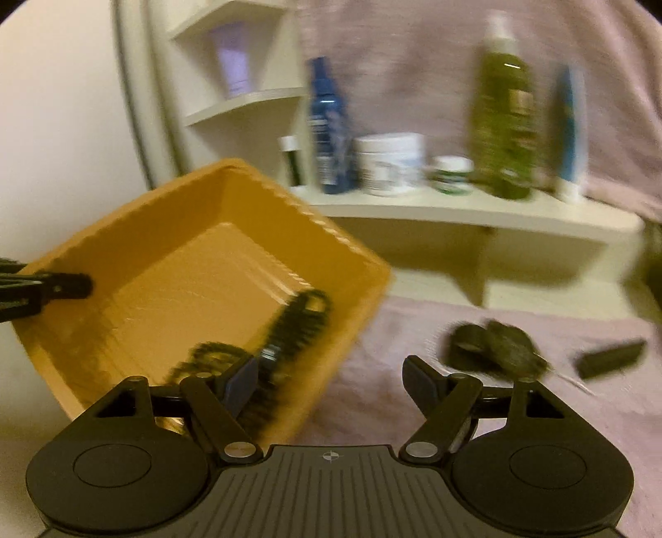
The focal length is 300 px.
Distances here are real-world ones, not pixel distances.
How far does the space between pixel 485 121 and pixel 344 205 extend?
0.524ft

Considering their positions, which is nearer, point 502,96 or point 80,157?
point 502,96

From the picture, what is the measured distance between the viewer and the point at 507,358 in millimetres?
186

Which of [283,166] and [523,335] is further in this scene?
[283,166]

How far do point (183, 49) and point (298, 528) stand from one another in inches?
17.67

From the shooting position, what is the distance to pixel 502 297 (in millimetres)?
281

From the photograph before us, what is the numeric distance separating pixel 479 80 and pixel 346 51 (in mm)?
143

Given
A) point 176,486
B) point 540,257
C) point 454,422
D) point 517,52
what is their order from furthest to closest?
point 540,257 > point 517,52 > point 454,422 > point 176,486

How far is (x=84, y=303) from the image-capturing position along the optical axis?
189 millimetres

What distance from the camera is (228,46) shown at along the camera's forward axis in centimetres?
27.1

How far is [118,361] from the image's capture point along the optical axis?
189 millimetres

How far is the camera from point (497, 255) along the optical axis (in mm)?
324

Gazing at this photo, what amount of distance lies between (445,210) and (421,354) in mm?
120

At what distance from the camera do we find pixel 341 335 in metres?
0.222

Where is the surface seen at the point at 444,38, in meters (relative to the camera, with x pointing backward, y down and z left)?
(-0.215, -0.238, -0.111)

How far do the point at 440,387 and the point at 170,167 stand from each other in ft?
1.761

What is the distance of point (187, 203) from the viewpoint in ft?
0.858

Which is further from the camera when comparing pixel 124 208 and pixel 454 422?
pixel 124 208

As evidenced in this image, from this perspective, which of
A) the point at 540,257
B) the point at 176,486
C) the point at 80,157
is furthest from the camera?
the point at 80,157

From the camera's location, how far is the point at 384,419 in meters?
0.192

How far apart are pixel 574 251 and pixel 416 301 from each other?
0.673ft

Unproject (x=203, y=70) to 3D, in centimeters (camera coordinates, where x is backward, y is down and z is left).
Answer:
(-31.3, -28.2, 16.9)

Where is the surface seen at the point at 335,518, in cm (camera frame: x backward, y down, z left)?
(-3.9, 3.7, -0.1)
